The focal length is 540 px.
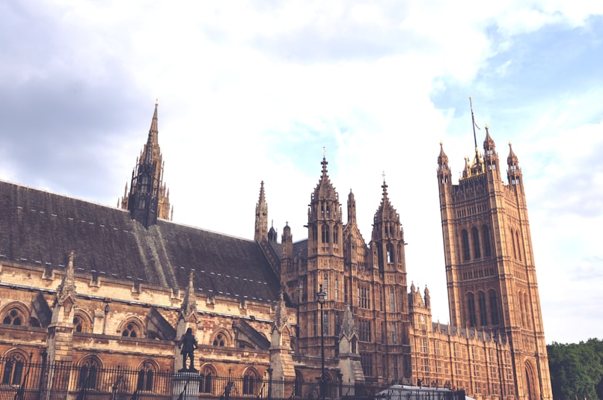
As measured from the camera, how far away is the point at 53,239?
124 feet

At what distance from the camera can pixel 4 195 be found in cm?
3860

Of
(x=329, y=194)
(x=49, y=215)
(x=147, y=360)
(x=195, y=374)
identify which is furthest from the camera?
(x=329, y=194)

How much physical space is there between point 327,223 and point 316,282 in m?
5.16

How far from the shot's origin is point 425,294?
66488 mm

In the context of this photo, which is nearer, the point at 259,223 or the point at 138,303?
the point at 138,303

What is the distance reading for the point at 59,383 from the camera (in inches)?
1096

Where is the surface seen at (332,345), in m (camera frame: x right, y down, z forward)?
(2.47, 11.59, 43.38)

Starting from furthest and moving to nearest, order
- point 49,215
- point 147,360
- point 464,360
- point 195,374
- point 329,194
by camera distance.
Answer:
point 464,360 → point 329,194 → point 49,215 → point 147,360 → point 195,374

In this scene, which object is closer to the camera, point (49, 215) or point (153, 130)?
point (49, 215)

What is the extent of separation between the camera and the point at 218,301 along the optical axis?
1624 inches

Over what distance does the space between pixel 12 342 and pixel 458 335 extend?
63150 millimetres

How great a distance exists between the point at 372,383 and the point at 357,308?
6.45m

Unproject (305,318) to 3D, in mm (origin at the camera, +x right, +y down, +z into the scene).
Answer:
(333, 9928, 45244)

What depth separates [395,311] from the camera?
166 ft

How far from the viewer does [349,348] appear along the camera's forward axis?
137ft

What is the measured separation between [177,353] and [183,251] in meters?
14.0

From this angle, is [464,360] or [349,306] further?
[464,360]

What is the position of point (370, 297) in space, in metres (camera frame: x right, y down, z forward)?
(6.27, 8.92, 49.54)

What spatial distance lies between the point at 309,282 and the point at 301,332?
4112mm

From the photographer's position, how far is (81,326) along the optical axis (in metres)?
34.3

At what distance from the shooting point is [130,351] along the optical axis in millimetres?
31816

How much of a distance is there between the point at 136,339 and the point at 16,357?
6602 millimetres
